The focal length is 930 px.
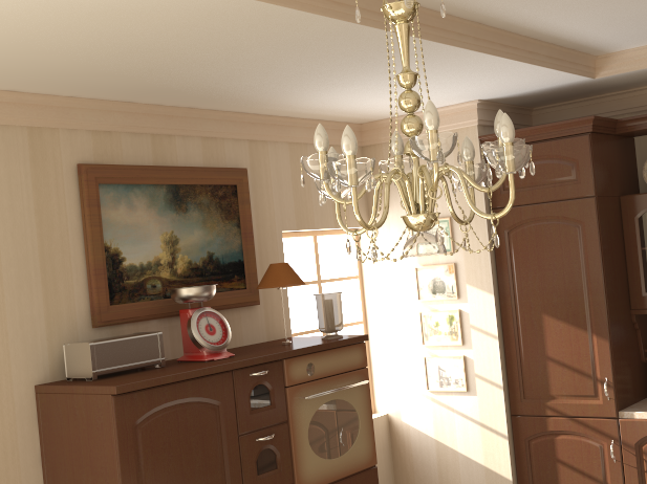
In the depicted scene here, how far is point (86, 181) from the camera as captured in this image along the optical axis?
12.8 ft

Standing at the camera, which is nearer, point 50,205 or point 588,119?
point 50,205

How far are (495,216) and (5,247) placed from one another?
92.1 inches

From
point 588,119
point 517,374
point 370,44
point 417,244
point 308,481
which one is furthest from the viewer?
point 517,374

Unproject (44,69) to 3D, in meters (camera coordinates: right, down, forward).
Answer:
(-0.99, -0.61, 3.37)

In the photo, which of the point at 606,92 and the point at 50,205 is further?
the point at 606,92

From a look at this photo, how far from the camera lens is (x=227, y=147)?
4.61 m

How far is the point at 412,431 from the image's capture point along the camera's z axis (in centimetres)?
532

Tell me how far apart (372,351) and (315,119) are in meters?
1.41

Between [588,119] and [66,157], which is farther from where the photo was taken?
[588,119]

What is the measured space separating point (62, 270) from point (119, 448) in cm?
84

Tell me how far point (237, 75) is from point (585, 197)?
1933 millimetres

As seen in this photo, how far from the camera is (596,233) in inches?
181

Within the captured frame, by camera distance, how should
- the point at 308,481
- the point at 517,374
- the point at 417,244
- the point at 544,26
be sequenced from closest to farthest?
the point at 417,244
the point at 544,26
the point at 308,481
the point at 517,374

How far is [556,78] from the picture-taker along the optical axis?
14.6 feet

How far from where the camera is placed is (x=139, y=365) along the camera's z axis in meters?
3.79

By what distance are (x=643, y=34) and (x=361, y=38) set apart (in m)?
1.55

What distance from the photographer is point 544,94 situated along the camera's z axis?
4.94 metres

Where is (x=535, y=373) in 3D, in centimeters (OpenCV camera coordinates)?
(112, 69, 485)

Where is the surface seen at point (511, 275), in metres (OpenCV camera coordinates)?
(1.00, 0.18, 4.92)

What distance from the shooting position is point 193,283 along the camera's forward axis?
434 centimetres

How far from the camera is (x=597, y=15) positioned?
3.69m

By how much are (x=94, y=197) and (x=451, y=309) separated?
2.11 metres
